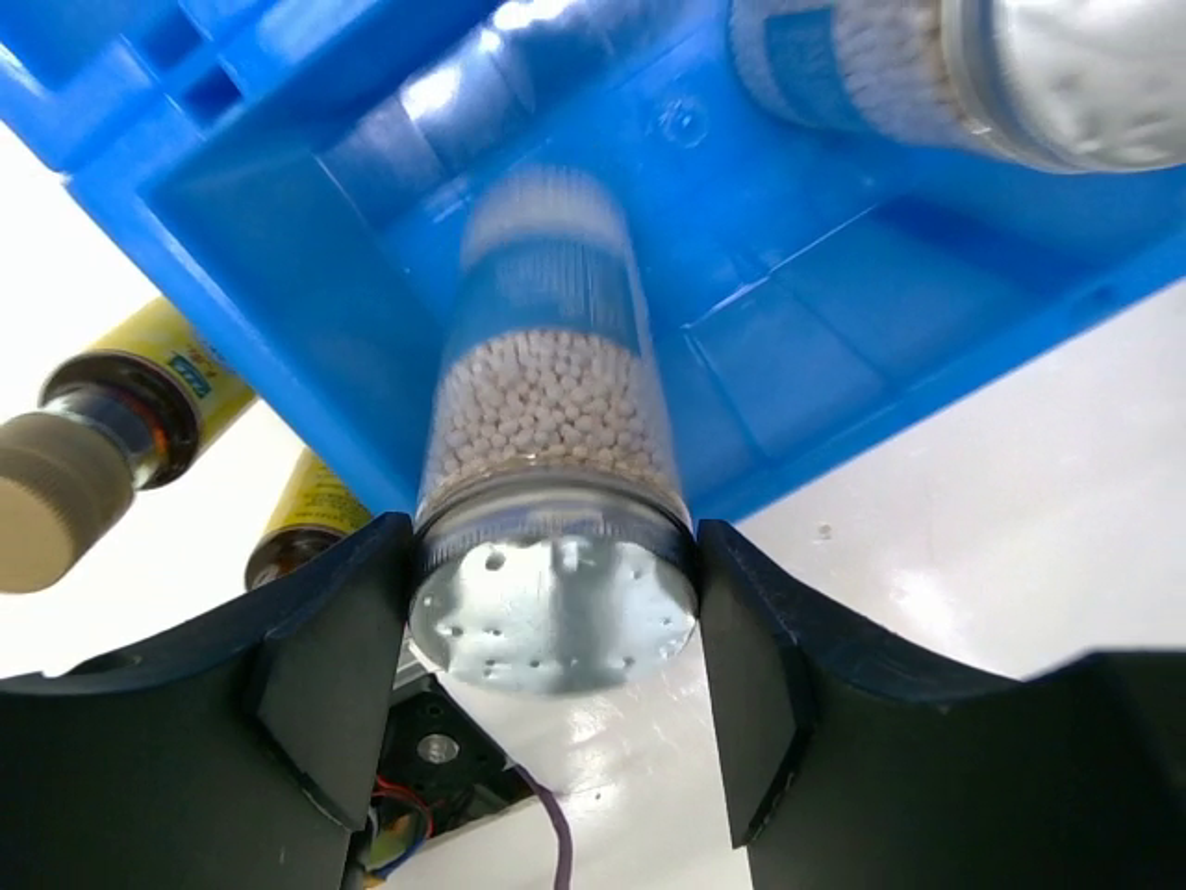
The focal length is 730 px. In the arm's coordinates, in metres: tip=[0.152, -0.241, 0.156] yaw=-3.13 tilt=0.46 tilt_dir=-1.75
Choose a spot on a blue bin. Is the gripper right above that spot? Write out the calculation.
Blue bin: pixel (842, 282)
Where the gripper would land: (552, 533)
Offset right in the picture ≈ 0.099 m
Offset up in the picture ≈ 0.029 m
Picture right, in the arm's axes = (cos(yaw), sin(yaw)) = (cos(-3.13), sin(-3.13)) = (-1.000, -0.012)
Picture up, in the arm's axes = (-sin(yaw), cos(yaw)) = (0.012, -1.000)
Move = offset right × picture right + offset up × picture up = 0.099 × (-1.000, -0.012) + 0.029 × (0.012, -1.000) = (-0.099, -0.030) m
New position = tip + move = (0.152, -0.241) + (-0.099, -0.030) = (0.053, -0.271) m
Length of the move = √((-0.099)² + (-0.030)²) = 0.103 m
Lined up (within 0.02 m)? 0.103 ≥ 0.02, so no
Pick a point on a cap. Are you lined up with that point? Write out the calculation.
Cap: pixel (63, 473)
Where the gripper would land: (552, 533)
Offset right in the picture ≈ -0.095 m
Offset up in the picture ≈ 0.015 m
Picture right, in the arm's axes = (cos(yaw), sin(yaw)) = (cos(-3.13), sin(-3.13)) = (-1.000, -0.012)
Picture up, in the arm's axes = (-sin(yaw), cos(yaw)) = (0.012, -1.000)
Move = offset right × picture right + offset up × picture up = -0.095 × (-1.000, -0.012) + 0.015 × (0.012, -1.000) = (0.095, -0.014) m
New position = tip + move = (0.152, -0.241) + (0.095, -0.014) = (0.247, -0.255) m
Length of the move = √(0.095² + (-0.014)²) = 0.096 m
Lined up (within 0.02 m)? 0.096 ≥ 0.02, so no
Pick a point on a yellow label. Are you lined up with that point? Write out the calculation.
Yellow label: pixel (154, 334)
Where the gripper would land: (552, 533)
Offset right in the picture ≈ -0.098 m
Offset up in the picture ≈ 0.028 m
Picture right, in the arm's axes = (cos(yaw), sin(yaw)) = (cos(-3.13), sin(-3.13)) = (-1.000, -0.012)
Picture up, in the arm's axes = (-sin(yaw), cos(yaw)) = (0.012, -1.000)
Move = offset right × picture right + offset up × picture up = -0.098 × (-1.000, -0.012) + 0.028 × (0.012, -1.000) = (0.098, -0.027) m
New position = tip + move = (0.152, -0.241) + (0.098, -0.027) = (0.250, -0.268) m
Length of the move = √(0.098² + (-0.027)²) = 0.102 m
Lined up (within 0.02 m)? 0.102 ≥ 0.02, so no
